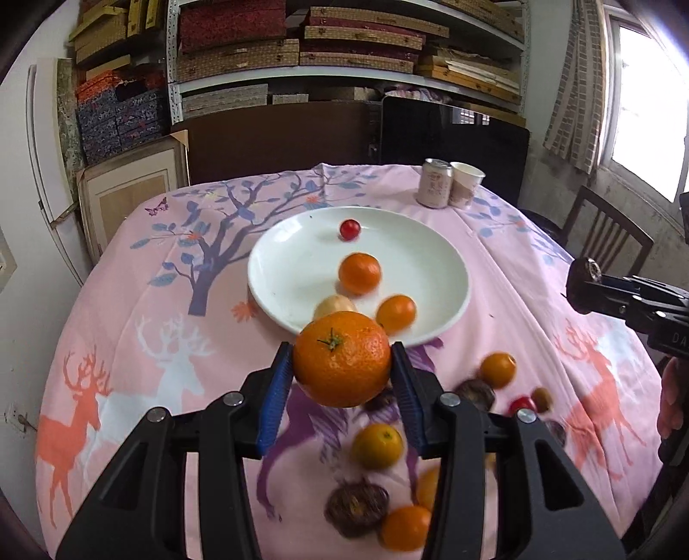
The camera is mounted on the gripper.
Which is closest to the camera between the small red cherry tomato at (x=350, y=228) and the pink deer-print tablecloth at (x=129, y=345)?
=> The pink deer-print tablecloth.
Of the spot at (x=262, y=495) and the spot at (x=488, y=185), which lies nearer to the camera?
=> The spot at (x=262, y=495).
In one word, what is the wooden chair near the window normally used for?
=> Sitting
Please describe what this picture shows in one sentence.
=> A black gripper holds an orange fruit above a covered table on which a white plate and various small fruits are placed, with stacked boxes on shelves in the background.
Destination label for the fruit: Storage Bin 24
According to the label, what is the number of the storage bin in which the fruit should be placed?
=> Bin 24
For the large round orange tangerine at (x=342, y=360) and the white oval ceramic plate at (x=280, y=267), which is farther from the camera?
=> The white oval ceramic plate.
Tell me how far into the scene the spot at (x=404, y=458) sits, measured from the camera.
=> 171 mm.
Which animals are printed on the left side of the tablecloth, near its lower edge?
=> Antlered deer
